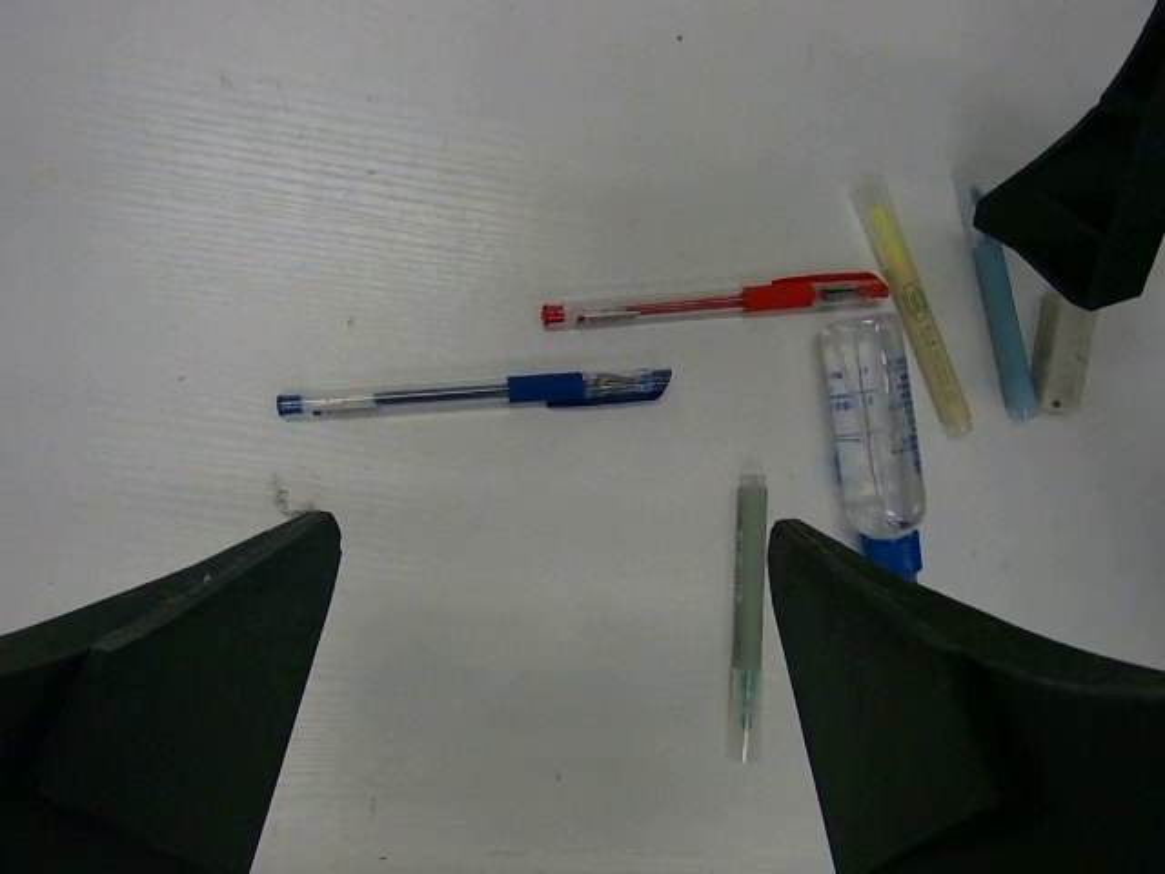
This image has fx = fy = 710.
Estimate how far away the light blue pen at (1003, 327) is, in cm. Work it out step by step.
True span ≈ 11.3 cm
Edges: (969, 175), (1025, 420)
Span in pixels = √((1025 − 969)² + (420 − 175)²) = 251 px
Depth = focal length × true span ÷ span in pixels = 710 × 11.3 ÷ 251 = 32.0 cm
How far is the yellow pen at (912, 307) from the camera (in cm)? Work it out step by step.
True span ≈ 12.0 cm
Edges: (865, 179), (959, 434)
Span in pixels = √((959 − 865)² + (434 − 179)²) = 272 px
Depth = focal length × true span ÷ span in pixels = 710 × 12.0 ÷ 272 = 31.3 cm
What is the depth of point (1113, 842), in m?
0.058
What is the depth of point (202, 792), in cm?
9.8
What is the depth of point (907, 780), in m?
0.087
